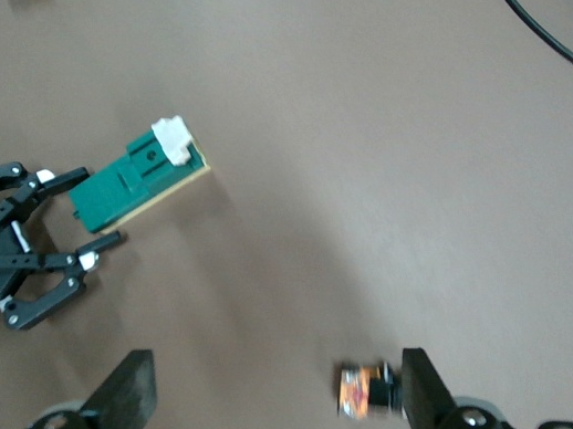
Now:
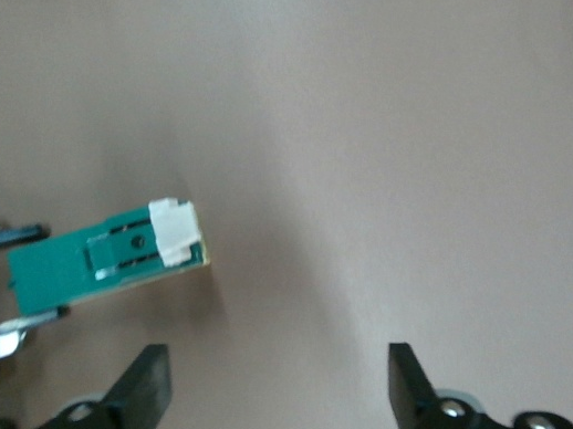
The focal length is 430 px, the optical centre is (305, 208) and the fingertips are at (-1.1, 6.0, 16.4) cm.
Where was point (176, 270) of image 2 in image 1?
[186, 175]
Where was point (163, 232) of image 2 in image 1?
[165, 141]
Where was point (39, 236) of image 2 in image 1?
[86, 175]
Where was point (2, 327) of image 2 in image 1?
[81, 249]
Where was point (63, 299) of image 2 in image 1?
[113, 213]
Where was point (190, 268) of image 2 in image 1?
[197, 173]
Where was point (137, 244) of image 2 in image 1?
[151, 157]
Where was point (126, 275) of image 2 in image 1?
[149, 180]
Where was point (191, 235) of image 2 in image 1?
[184, 137]
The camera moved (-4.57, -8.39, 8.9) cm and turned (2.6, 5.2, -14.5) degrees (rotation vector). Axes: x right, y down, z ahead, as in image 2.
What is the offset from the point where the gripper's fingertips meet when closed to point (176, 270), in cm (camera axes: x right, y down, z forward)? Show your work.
Same point in image 1: (186, 175)
Lens distortion: small
With the camera's turn undone = (186, 175) rotated by (-2.6, -5.2, 14.5) degrees = (154, 159)
Parallax in y = 159 - 270 = -111 px
Pixels from centre = 159 - 208 = -49 px
Depth = (focal length × move down - pixels from centre × move ahead) / parallax = (430 × (-8.39) - (-49) × 8.9) / (-111) = (-3607.7 - (-436.1)) / (-111) = -3171.6 / (-111) = 28.6 cm
Right of the camera = (x - centre x) × depth / focal length = (176 - 305) × 28.6 / 430 = -8.6 cm
Down from the camera = (y - centre y) × depth / focal length = (270 - 208) × 28.6 / 430 = 4.1 cm
Offset = (right, down, depth) - fingertips = (-8.6, 4.1, 28.6) - (-1.1, 6.0, 16.4) = (-7.5, -1.9, 12.2) cm
Would the fingertips close on that exact spot? no
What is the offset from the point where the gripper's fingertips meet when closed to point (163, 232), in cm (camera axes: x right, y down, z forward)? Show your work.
Same point in image 1: (165, 141)
Lens distortion: small
With the camera's turn undone = (165, 141) rotated by (-2.6, -5.2, 14.5) degrees = (142, 120)
Parallax in y = 120 - 232 = -112 px
Pixels from centre = 120 - 208 = -88 px
Depth = (focal length × move down - pixels from centre × move ahead) / parallax = (430 × (-8.39) - (-88) × 8.9) / (-112) = (-3607.7 - (-783.2)) / (-112) = -2824.5 / (-112) = 25.2 cm
Right of the camera = (x - centre x) × depth / focal length = (163 - 305) × 25.2 / 430 = -8.3 cm
Down from the camera = (y - centre y) × depth / focal length = (232 - 208) × 25.2 / 430 = 1.4 cm
Offset = (right, down, depth) - fingertips = (-8.3, 1.4, 25.2) - (-1.1, 6.0, 16.4) = (-7.2, -4.6, 8.8) cm
Would the fingertips close on that exact spot? no
